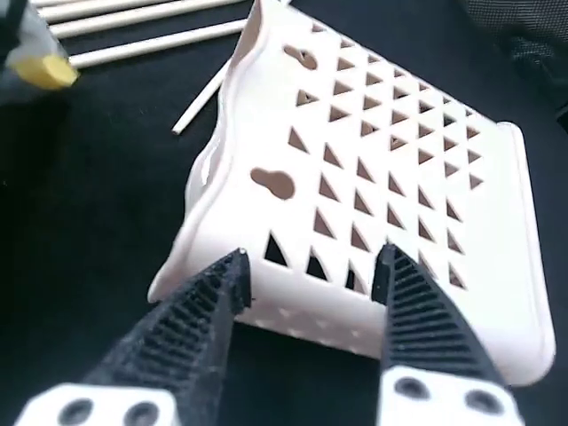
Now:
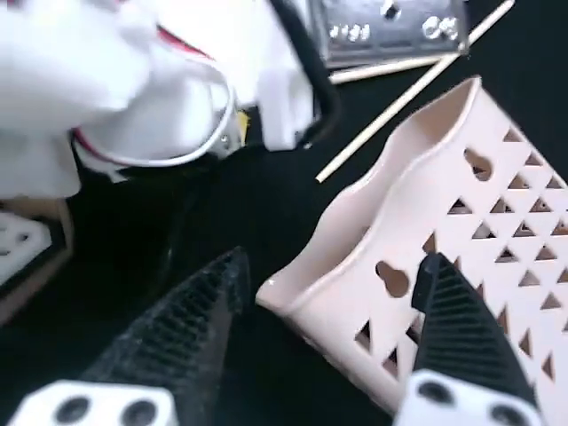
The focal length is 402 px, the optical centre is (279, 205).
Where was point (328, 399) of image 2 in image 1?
[255, 357]
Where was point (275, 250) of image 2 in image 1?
[147, 213]
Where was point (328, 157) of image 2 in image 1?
[181, 114]
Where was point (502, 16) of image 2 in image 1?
out of view
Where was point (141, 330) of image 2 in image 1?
on the gripper
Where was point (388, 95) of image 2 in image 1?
[224, 55]
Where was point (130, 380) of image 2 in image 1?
on the gripper
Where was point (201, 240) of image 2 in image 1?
[49, 218]
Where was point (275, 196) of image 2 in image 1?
[132, 159]
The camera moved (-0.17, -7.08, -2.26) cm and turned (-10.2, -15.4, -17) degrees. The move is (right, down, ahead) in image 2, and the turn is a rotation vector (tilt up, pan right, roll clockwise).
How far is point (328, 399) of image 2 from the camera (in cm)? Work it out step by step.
Same point in image 1: (255, 357)
Lens distortion: small
Without the rotation = (255, 357) rotated by (10.2, 15.4, 17) degrees = (330, 284)
Parallax in y = 284 - 399 = -115 px
Pixels from centre = 284 - 205 = 79 px
Depth = (focal length * move down - pixels from centre * move ahead) / parallax = (402 * (-7.08) - 79 * (-2.26)) / (-115) = (-2846.16 - (-178.54)) / (-115) = -2667.62 / (-115) = 23.2 cm
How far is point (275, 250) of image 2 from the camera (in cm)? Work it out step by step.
Same point in image 1: (147, 213)
Lens distortion: small
Without the rotation = (147, 213) rotated by (10.2, 15.4, 17) degrees = (271, 121)
Parallax in y = 121 - 250 = -129 px
Pixels from centre = 121 - 205 = -84 px
Depth = (focal length * move down - pixels from centre * move ahead) / parallax = (402 * (-7.08) - (-84) * (-2.26)) / (-129) = (-2846.16 - 189.84) / (-129) = -3036 / (-129) = 23.5 cm
